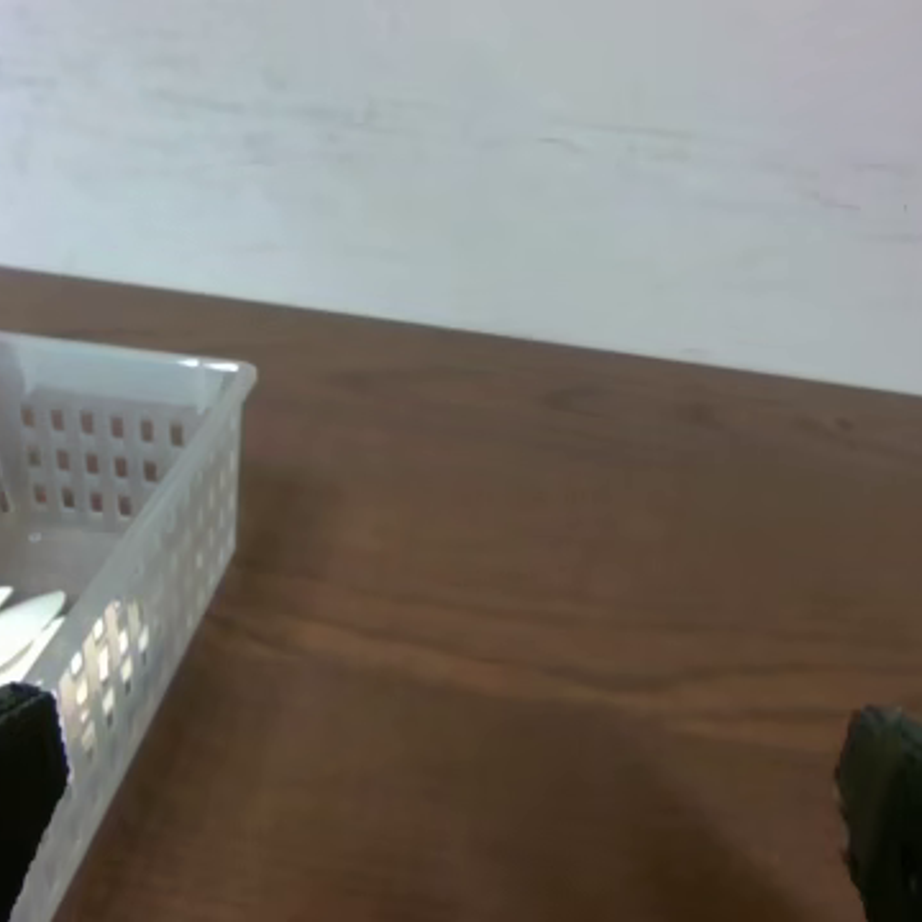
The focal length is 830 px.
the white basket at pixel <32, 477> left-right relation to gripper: left
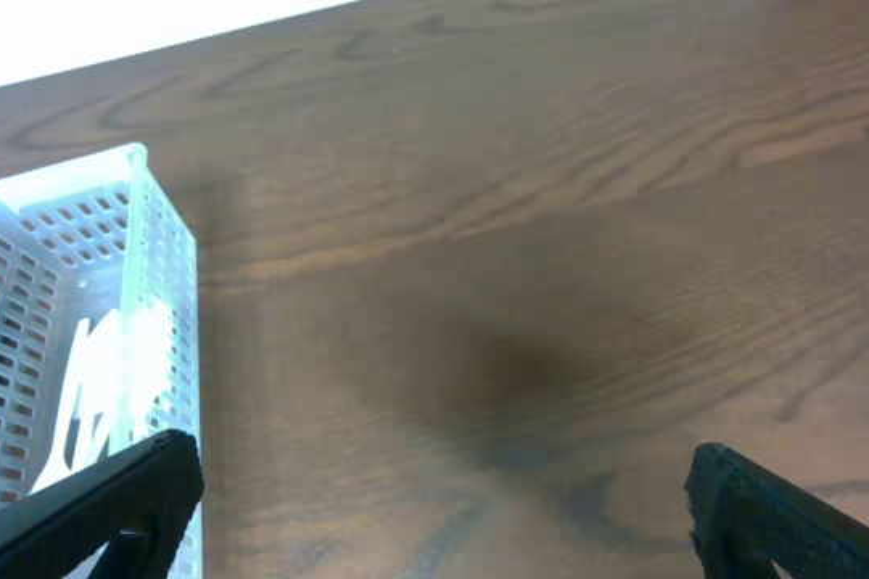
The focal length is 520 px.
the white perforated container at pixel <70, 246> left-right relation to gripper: left
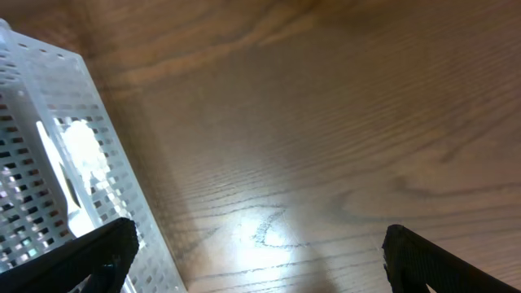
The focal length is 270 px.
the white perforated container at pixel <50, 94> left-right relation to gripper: left
